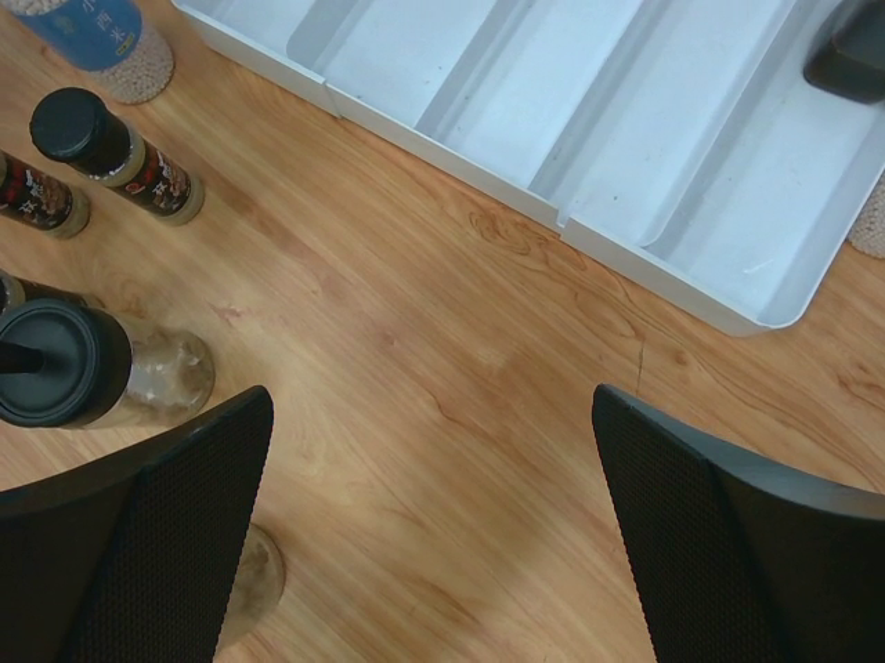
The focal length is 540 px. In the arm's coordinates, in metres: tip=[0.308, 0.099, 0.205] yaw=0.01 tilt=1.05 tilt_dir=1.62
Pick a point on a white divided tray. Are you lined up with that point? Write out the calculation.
White divided tray: at (658, 130)
Spot straight below the gripper: (455, 417)
Offset right in the image: about 0.135 m
Offset up in the image: about 0.185 m
Image right, in the arm's axes = (cos(yaw), sin(yaw)) = (cos(0.01), sin(0.01)) = (1.000, 0.010)
Image up, in the arm's axes = (-sin(yaw), cos(yaw)) = (-0.010, 1.000)
Move = offset right * image right + offset up * image up = 0.135 * (1.000, 0.010) + 0.185 * (-0.010, 1.000) = (0.133, 0.186) m
Goal = tip + move = (0.308, 0.099) + (0.133, 0.186) = (0.441, 0.285) m
Length of the move = sqrt(0.133^2 + 0.186^2) = 0.229 m
Lined up (within 0.02 m)? 0.229 >= 0.02, so no
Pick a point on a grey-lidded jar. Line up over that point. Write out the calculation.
Grey-lidded jar: at (75, 130)
Spot straight below the gripper: (455, 417)
Offset right in the image: about -0.190 m
Offset up in the image: about 0.141 m
Image right, in the arm's axes = (cos(yaw), sin(yaw)) = (cos(0.01), sin(0.01)) = (1.000, 0.010)
Image up, in the arm's axes = (-sin(yaw), cos(yaw)) = (-0.010, 1.000)
Move = offset right * image right + offset up * image up = -0.190 * (1.000, 0.010) + 0.141 * (-0.010, 1.000) = (-0.191, 0.139) m
Goal = tip + move = (0.308, 0.099) + (-0.191, 0.139) = (0.117, 0.238) m
Length of the move = sqrt((-0.191)^2 + 0.139^2) = 0.236 m
Lined up before moving (within 0.02 m)? 0.236 >= 0.02, so no
